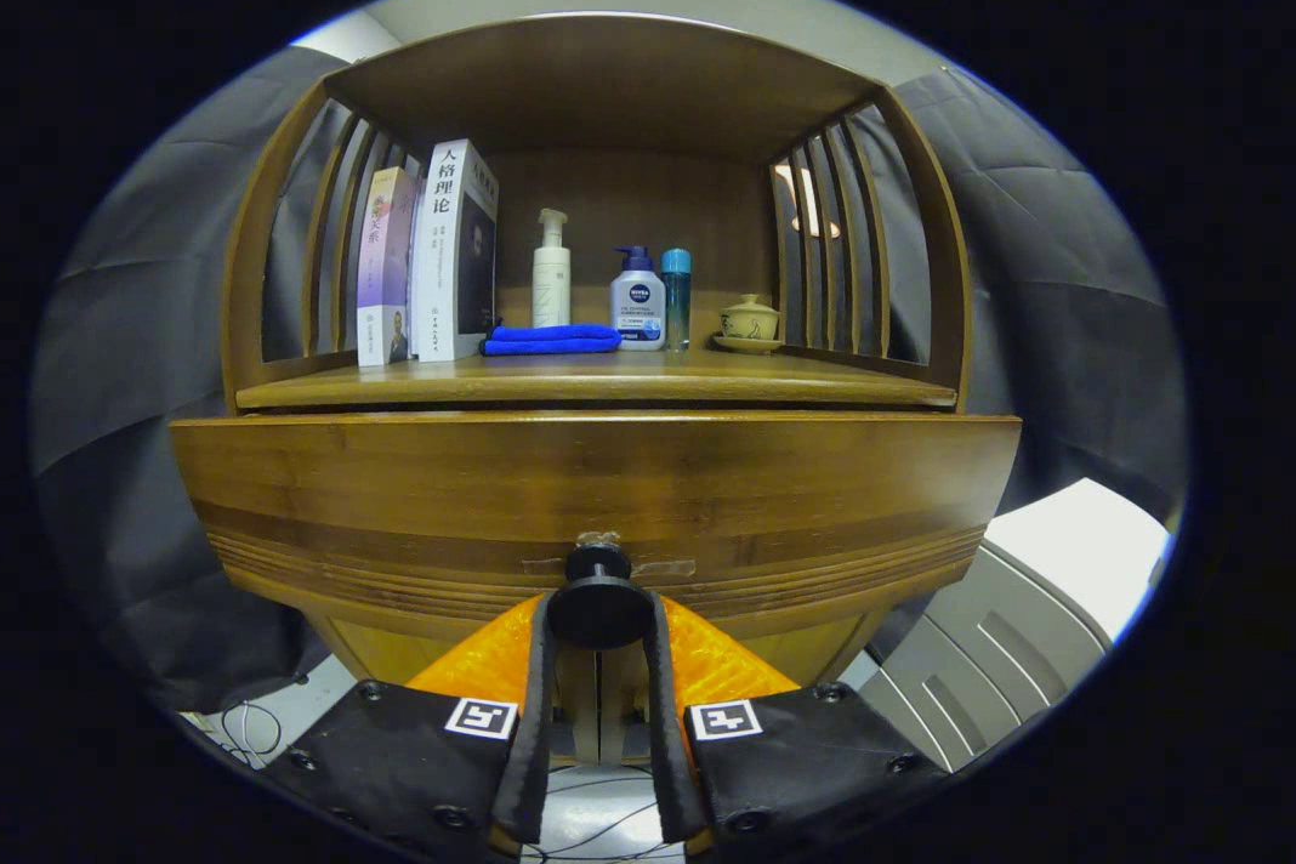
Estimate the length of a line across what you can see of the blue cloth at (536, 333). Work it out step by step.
True span ~ 12.6 cm
Edges: (493, 333), (618, 333)
Span in pixels = 618 - 493 = 125 px
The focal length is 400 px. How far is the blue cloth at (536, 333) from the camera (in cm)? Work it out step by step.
Distance = focal length * true span / span in pixels = 400 * 12.6 / 125 = 40.3 cm
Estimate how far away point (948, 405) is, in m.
0.22
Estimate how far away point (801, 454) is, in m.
0.16
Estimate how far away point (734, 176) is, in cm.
46.8
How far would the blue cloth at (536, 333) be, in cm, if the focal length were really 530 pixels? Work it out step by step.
Distance = focal length * true span / span in pixels = 530 * 12.6 / 125 = 53.4 cm
